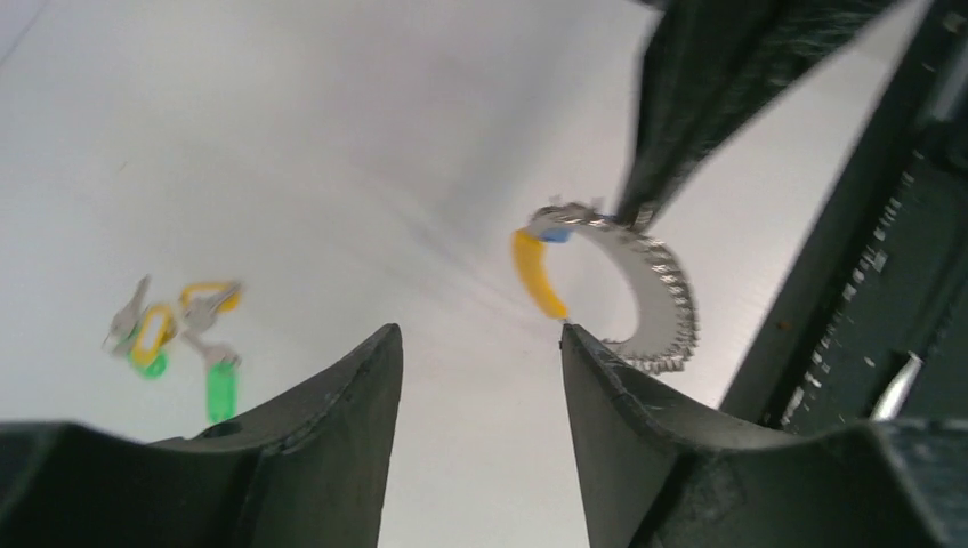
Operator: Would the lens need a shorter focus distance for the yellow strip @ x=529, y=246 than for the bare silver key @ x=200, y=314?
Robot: yes
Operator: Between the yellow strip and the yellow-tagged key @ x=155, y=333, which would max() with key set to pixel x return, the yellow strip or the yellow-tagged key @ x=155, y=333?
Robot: the yellow strip
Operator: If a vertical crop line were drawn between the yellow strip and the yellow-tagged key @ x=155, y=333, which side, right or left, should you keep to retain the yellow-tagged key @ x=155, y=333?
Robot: left
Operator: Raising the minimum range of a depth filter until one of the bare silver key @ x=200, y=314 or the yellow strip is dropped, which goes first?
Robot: the yellow strip
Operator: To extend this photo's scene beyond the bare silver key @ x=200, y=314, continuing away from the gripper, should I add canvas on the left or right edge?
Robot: left
